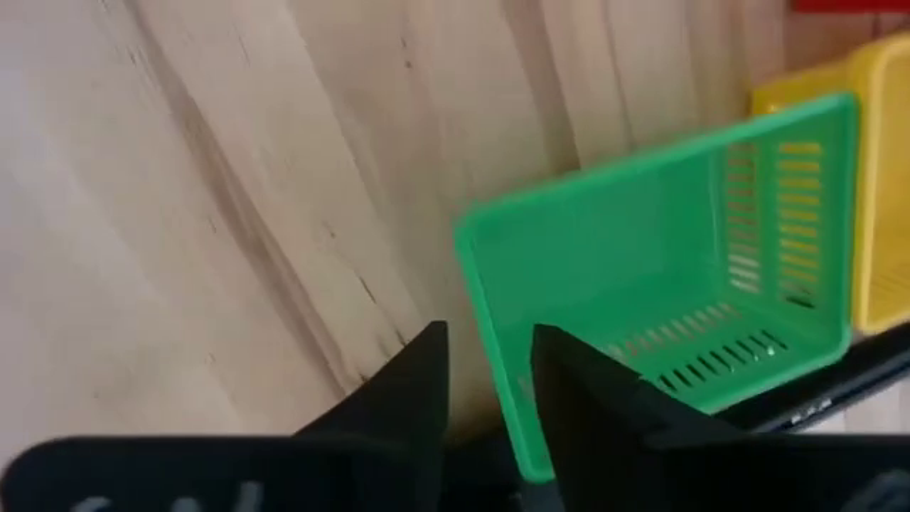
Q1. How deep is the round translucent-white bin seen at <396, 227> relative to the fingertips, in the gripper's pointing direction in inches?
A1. I'd need a view that shows the round translucent-white bin, and this one doesn't.

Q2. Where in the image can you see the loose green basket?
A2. <668, 270>

